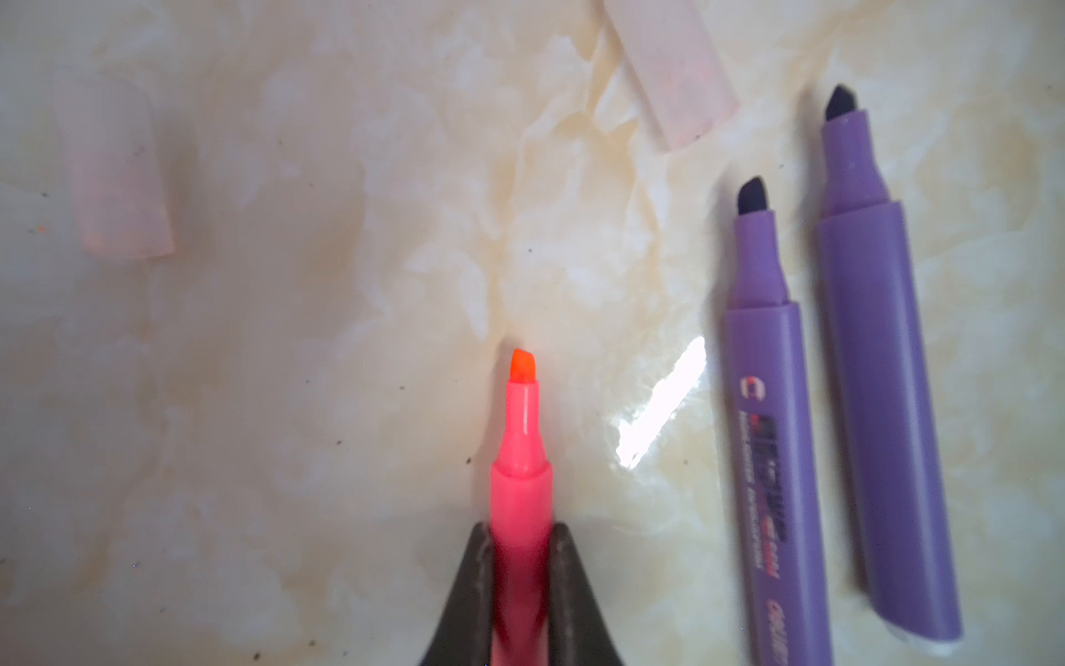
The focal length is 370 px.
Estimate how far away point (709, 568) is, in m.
0.099
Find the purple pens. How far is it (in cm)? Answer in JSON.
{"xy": [766, 404], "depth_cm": 8.5}
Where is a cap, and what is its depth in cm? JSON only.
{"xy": [672, 75], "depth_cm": 8.9}
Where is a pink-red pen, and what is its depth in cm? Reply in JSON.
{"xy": [522, 455], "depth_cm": 8.6}
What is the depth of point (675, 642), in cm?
10.1
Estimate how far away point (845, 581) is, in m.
0.100
